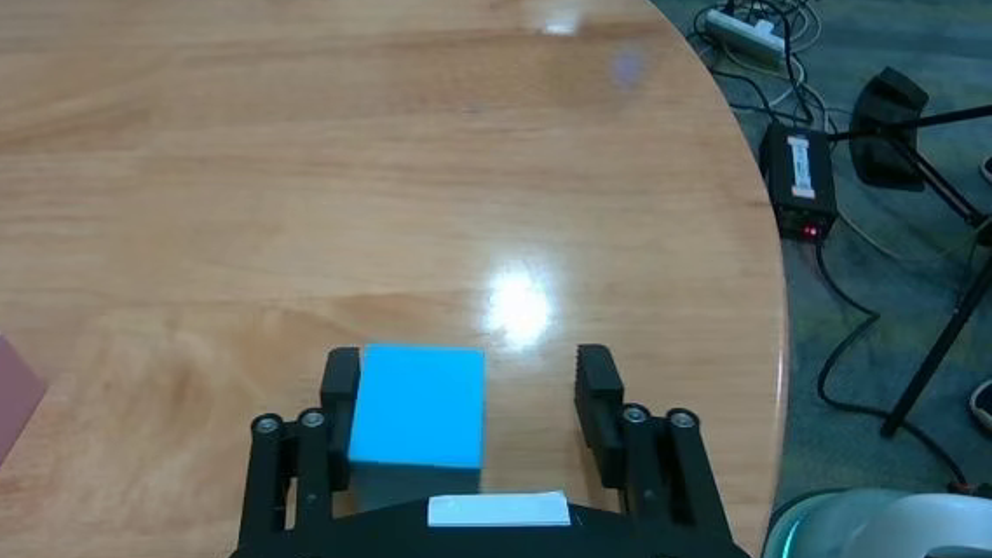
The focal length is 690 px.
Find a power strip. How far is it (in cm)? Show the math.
Location: (738, 35)
Edges: (706, 16), (783, 47)
Size in pixels = √((783 − 706)² + (47 − 16)²) = 83 px
Actual size ≈ 18.3 cm
Distance = focal length × actual size ÷ size in pixels = 690 × 18.3 ÷ 83 = 152.1 cm
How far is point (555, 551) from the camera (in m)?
0.098
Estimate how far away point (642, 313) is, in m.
0.211
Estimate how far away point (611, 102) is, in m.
0.285
